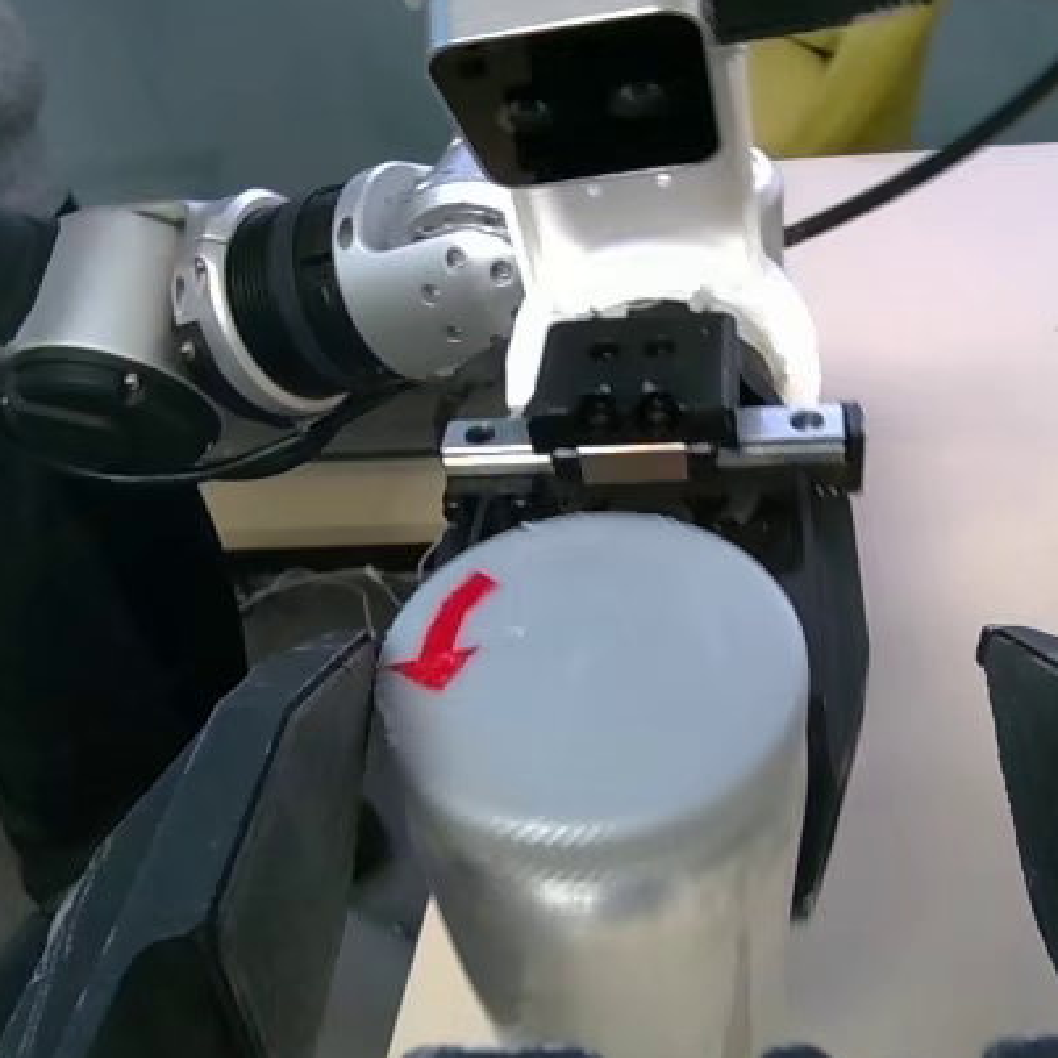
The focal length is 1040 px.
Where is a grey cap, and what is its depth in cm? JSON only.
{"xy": [588, 672], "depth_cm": 11.9}
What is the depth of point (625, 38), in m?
0.15
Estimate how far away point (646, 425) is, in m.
0.17
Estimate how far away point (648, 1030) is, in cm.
12.1
